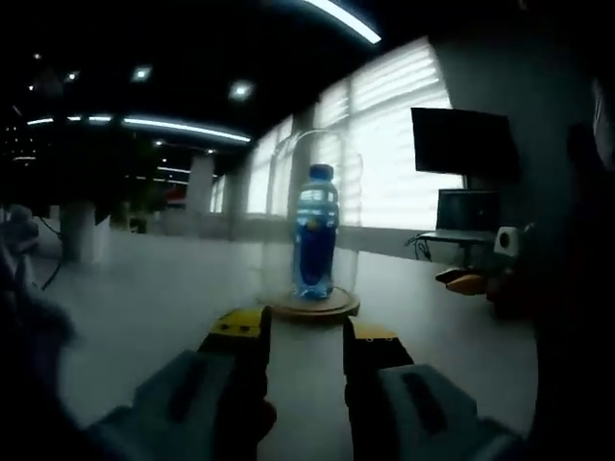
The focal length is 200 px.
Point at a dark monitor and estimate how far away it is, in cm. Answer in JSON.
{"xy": [455, 141], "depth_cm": 78.4}
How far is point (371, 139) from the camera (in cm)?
176.7
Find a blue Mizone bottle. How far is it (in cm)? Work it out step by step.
Location: (317, 206)
Edges: (296, 230), (335, 233)
Size in pixels = sqrt((335 - 296)**2 + (233 - 230)**2) = 39 px
Physical size ~ 5.8 cm
Depth = focal length * physical size / size in pixels = 200 * 5.8 / 39 = 29.7 cm
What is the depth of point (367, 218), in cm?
176.1
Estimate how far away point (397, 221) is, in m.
1.51
